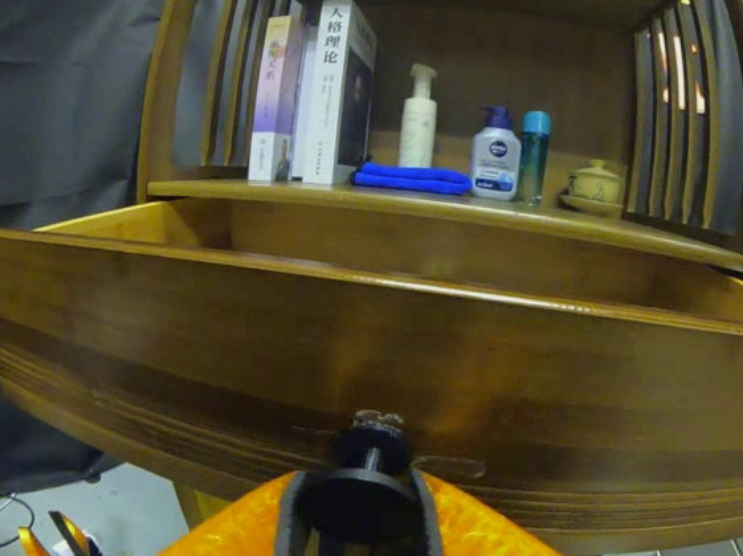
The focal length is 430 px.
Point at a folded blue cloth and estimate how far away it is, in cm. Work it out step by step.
Location: (412, 178)
Opposite edges: (354, 173), (471, 184)
Size in pixels = sqrt((471 - 354)**2 + (184 - 173)**2) = 118 px
Real size ~ 13.3 cm
Distance = focal length * real size / size in pixels = 430 * 13.3 / 118 = 48.5 cm
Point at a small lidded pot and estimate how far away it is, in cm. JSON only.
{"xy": [595, 185], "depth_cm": 47.3}
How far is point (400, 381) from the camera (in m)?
0.14
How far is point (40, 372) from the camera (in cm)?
18.9
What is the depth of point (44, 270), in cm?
16.1
